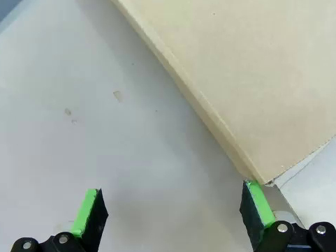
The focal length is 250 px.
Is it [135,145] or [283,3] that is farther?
[135,145]

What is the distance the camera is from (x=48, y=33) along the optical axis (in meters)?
0.274

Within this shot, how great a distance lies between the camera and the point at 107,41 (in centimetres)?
26.2

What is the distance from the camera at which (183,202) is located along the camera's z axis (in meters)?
0.237

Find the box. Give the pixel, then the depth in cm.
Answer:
[243,40], 12.5 cm

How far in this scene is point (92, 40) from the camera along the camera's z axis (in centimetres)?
26.4

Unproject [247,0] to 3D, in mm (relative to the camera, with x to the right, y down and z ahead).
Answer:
(45, -69, 124)

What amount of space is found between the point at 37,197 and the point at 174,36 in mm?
237

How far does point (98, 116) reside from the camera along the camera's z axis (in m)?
0.256

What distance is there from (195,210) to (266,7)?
0.187m

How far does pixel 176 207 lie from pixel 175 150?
55mm

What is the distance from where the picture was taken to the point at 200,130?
0.241m

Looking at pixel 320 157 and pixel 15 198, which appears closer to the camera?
pixel 320 157

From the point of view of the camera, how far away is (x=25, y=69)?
27.4cm

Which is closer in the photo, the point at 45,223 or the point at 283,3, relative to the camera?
the point at 283,3

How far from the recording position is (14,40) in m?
0.282

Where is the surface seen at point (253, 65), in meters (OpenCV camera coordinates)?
(0.044, -0.031, 0.124)

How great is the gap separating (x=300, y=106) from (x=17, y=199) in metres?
0.305

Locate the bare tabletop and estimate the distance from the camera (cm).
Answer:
(69, 118), 26.0 cm
